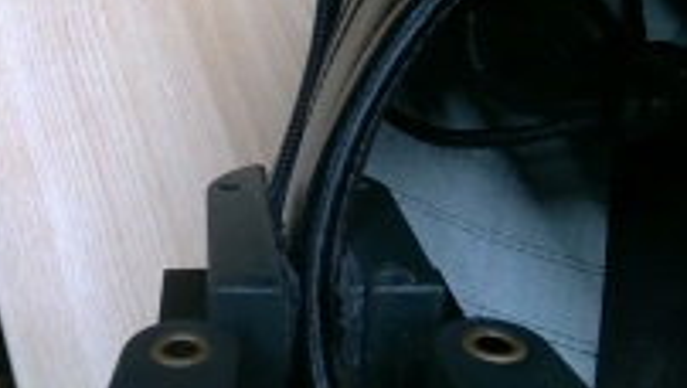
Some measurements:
> Say which is nearer to the lens: pixel 239,318 or pixel 45,52. Format: JSON
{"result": "pixel 239,318"}
> Pixel 277,25 is how far from the camera? Report lengths in m. Format: JSON
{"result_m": 0.236}
> Judging from the image, how far is pixel 195,256 from pixel 52,90? Report lengths in m. Format: JSON
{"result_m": 0.073}
> How far from pixel 239,318 is pixel 45,52? Report lengths in m. Format: JSON
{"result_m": 0.186}
> Distance of pixel 52,90 from the lens? Report lengths in m. Format: JSON
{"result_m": 0.228}
> From the camera, how far is pixel 25,114? Report lengths in m. Format: JSON
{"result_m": 0.226}
> Estimate the distance between the camera and pixel 195,256. Report lengths in m. Format: JSON
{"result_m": 0.218}
